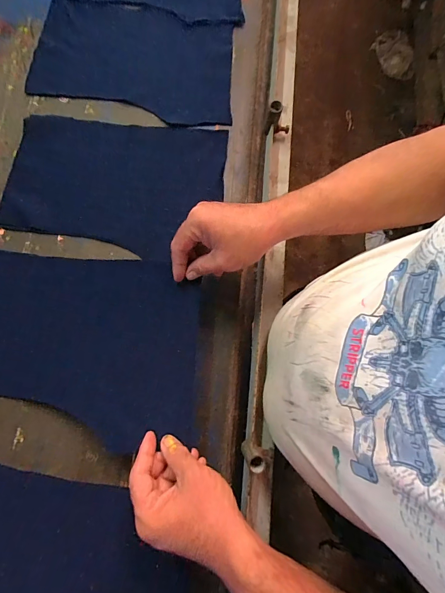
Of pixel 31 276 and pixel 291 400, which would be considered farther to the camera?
pixel 31 276

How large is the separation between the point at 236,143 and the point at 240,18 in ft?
0.83

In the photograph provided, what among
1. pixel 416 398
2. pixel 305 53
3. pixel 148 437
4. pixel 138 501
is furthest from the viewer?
pixel 305 53

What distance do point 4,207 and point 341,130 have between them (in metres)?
1.55

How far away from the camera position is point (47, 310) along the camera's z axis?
1.540 feet

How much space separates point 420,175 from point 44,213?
1.693ft

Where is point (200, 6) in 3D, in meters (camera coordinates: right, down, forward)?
(-0.039, -0.516, 0.557)

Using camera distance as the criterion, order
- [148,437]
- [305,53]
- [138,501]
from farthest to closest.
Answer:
[305,53] → [148,437] → [138,501]

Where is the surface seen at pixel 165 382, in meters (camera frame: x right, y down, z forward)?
(-0.081, 0.121, 0.461)

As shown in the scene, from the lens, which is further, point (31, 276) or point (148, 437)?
point (31, 276)

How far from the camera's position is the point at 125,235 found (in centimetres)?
49.5

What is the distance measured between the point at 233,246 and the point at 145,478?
26.0 centimetres

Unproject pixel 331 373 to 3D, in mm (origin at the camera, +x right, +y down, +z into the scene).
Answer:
(102, 72, 311)

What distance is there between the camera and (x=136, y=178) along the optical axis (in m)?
0.51

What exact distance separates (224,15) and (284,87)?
6.94 inches

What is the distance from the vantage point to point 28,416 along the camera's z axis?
446 mm

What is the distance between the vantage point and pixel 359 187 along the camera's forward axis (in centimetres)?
35.6

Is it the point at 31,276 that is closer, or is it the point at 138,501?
the point at 138,501

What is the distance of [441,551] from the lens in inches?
8.44

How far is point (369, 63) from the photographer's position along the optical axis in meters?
1.50

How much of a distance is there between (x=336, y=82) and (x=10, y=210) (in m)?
1.58

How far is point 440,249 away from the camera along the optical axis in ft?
0.81

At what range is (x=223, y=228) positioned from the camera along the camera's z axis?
350mm
